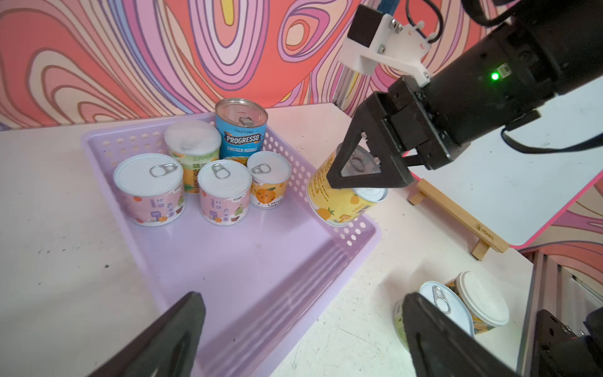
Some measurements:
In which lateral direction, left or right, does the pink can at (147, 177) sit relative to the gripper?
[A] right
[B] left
B

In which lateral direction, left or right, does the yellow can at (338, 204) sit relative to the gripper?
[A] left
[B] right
B

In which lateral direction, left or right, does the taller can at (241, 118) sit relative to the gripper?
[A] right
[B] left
B

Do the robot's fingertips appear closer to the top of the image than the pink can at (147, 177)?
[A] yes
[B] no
B

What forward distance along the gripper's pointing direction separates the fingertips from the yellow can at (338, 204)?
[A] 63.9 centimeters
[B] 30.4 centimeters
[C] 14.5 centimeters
C

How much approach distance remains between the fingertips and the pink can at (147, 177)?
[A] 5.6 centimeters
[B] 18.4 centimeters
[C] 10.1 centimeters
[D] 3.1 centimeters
B

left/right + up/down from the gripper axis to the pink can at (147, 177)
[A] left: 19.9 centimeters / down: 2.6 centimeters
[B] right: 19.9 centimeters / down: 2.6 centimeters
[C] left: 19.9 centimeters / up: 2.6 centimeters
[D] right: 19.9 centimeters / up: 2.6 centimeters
A

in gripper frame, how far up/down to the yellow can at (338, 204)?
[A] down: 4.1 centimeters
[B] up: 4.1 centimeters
A

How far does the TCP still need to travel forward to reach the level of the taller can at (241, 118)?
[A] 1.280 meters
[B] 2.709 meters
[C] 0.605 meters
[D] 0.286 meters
D

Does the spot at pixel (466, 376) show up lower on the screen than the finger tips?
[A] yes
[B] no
A

